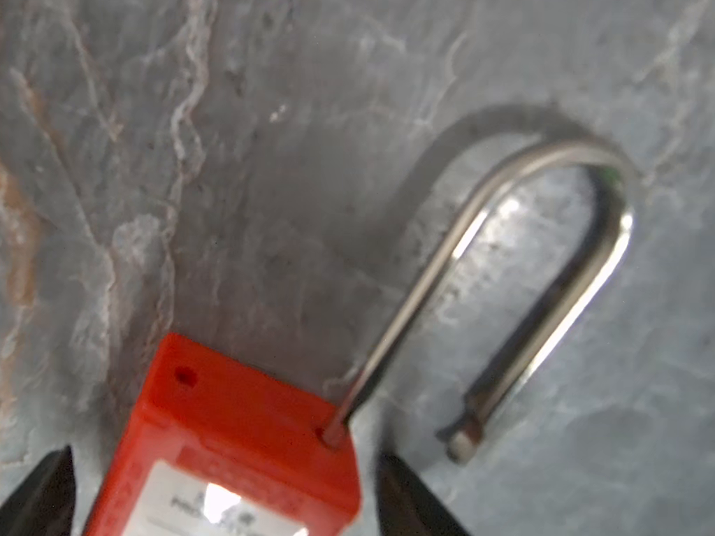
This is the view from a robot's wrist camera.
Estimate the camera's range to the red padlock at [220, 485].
~77 mm

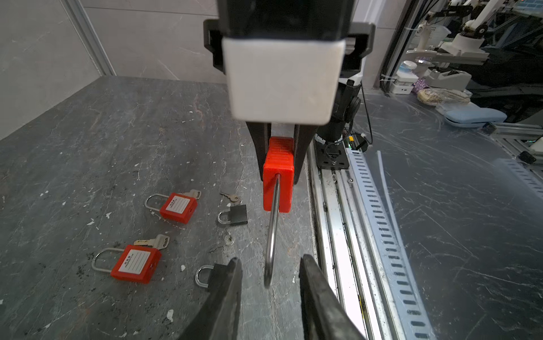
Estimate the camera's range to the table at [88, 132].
~470 mm

